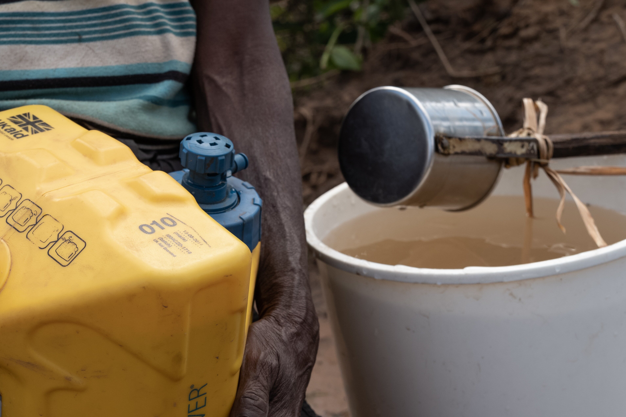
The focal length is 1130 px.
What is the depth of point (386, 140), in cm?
97.1
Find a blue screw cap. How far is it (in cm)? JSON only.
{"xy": [220, 184], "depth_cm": 77.2}
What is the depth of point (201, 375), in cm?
74.0
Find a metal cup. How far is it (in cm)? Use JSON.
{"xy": [411, 147], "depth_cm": 95.2}
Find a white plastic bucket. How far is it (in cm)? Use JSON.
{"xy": [521, 395], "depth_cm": 94.2}
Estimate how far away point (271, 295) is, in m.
0.901
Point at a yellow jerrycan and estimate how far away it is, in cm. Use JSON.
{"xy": [79, 318], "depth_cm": 69.7}
